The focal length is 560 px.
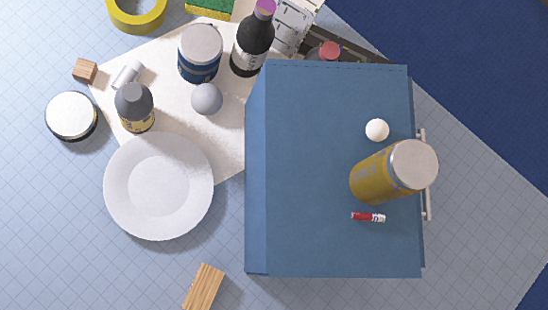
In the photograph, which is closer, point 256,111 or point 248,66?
point 256,111

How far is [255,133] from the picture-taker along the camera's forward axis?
2.813 feet

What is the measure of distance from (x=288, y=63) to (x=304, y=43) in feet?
0.717

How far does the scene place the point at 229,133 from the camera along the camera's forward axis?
0.988 m

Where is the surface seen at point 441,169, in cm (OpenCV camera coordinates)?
(30.2, 2.6, 104.7)

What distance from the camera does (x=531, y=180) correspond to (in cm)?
187.3

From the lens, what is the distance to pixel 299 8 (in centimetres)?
86.0

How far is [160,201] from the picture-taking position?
0.941m

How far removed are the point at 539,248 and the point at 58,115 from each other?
872 mm

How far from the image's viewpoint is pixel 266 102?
0.775 metres

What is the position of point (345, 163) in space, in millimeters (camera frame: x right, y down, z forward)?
(97, 11, 779)

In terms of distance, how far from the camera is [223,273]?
915 mm

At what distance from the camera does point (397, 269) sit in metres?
0.763

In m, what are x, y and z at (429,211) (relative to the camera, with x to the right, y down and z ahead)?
(0.225, 0.081, 0.843)

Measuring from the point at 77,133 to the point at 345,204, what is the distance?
45.2cm

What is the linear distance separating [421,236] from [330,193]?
0.140 metres

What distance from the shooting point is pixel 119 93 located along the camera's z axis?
851 mm

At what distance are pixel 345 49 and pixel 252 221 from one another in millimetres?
360

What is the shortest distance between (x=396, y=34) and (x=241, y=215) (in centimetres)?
115.0
